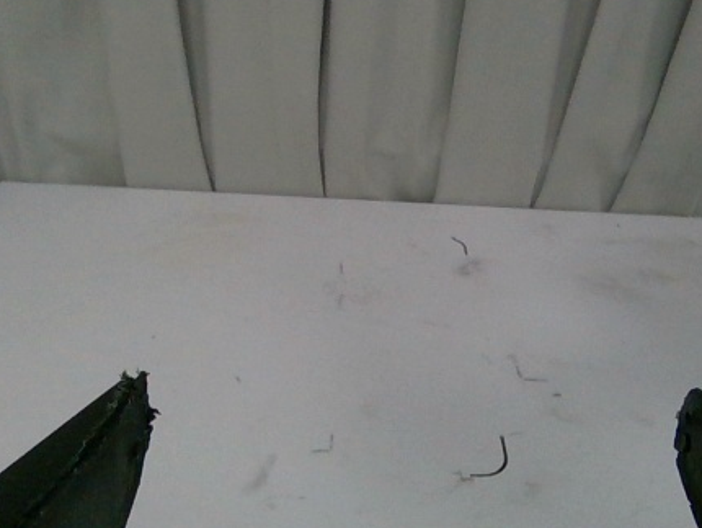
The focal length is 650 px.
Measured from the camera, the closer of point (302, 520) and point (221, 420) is point (302, 520).
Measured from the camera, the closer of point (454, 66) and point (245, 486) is point (245, 486).
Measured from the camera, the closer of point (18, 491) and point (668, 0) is point (18, 491).
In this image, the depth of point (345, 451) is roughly 42 cm.
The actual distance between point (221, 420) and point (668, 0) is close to 52 cm.
